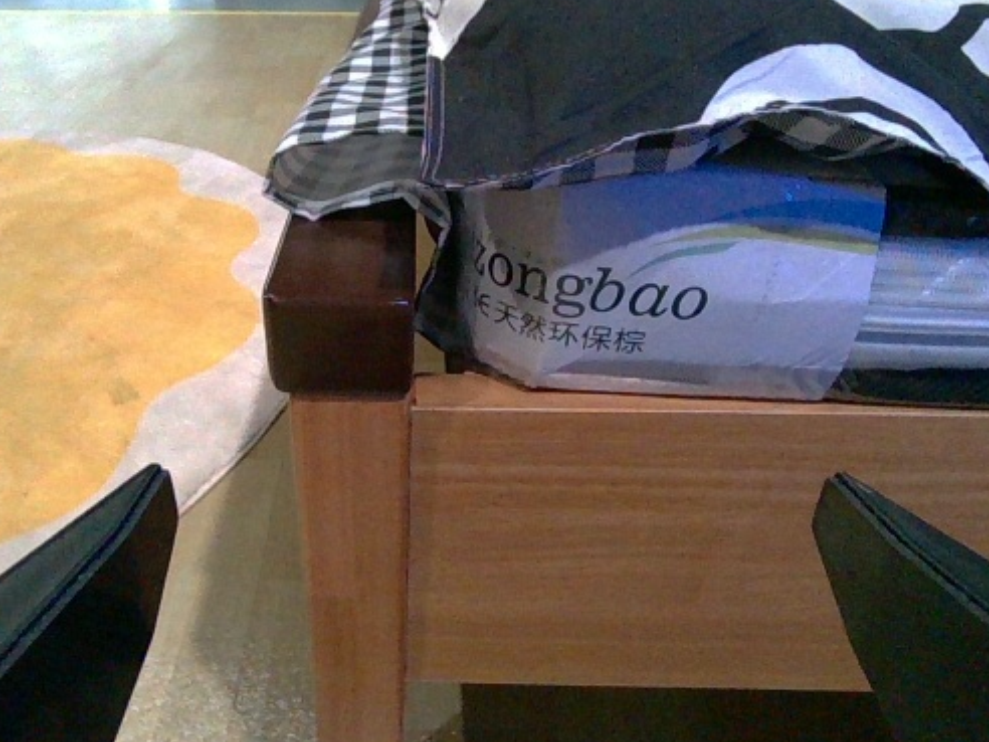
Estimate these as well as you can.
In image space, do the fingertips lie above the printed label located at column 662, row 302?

No.

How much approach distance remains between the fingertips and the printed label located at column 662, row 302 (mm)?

About 139 mm.

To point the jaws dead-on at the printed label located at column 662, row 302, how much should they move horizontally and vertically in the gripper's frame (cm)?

6.5 cm right and 4.5 cm down.

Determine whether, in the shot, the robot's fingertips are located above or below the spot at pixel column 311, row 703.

Above.

